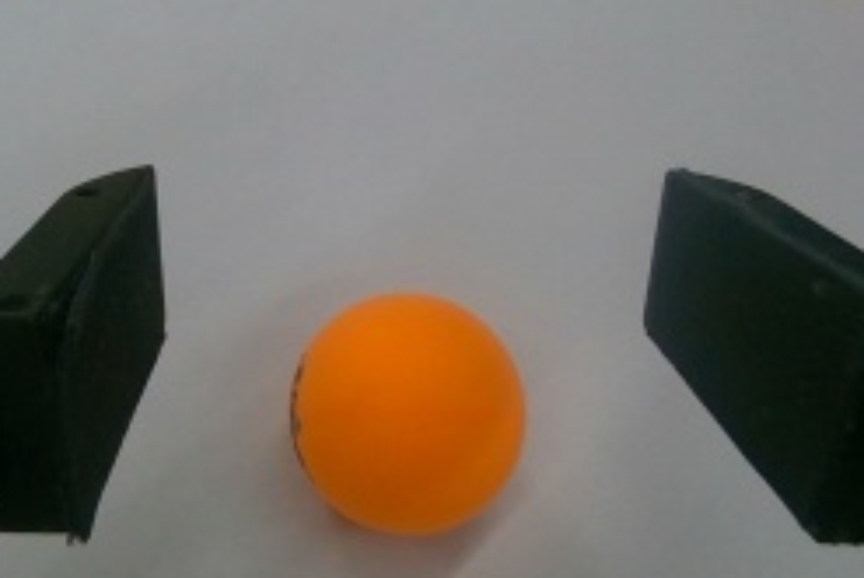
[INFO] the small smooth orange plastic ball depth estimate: 11.7 cm
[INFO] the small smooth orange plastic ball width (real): 3.8 cm
